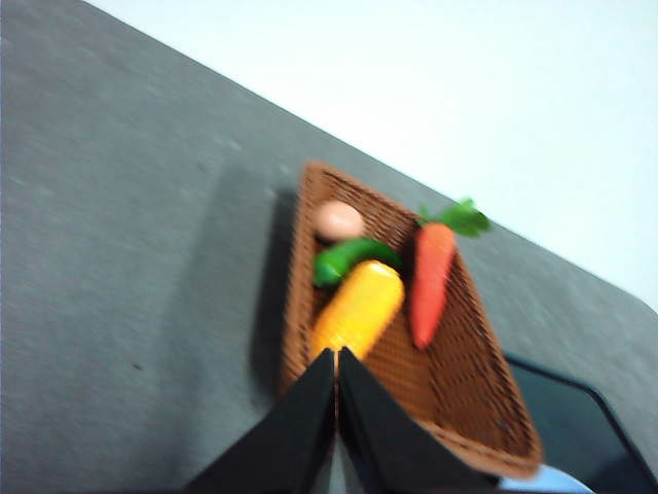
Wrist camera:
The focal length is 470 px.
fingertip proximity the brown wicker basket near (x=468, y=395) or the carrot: brown wicker basket
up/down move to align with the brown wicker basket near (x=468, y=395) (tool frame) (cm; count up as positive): -16.8
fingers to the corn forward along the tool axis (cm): 20.0
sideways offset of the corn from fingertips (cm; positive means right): 1.5
